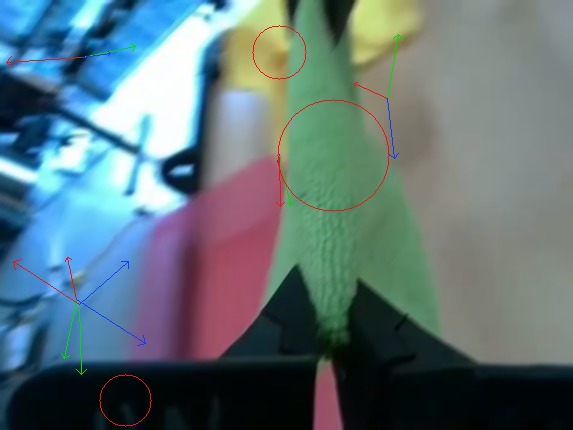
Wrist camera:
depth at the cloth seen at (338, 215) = 0.10 m.
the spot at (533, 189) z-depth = 0.24 m.
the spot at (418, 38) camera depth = 0.35 m.
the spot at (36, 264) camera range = 3.55 m.
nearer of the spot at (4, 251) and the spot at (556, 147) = The spot at (556, 147).
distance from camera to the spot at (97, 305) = 2.48 m.
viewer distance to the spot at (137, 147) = 2.99 m.
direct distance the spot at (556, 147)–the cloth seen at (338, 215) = 0.21 m.
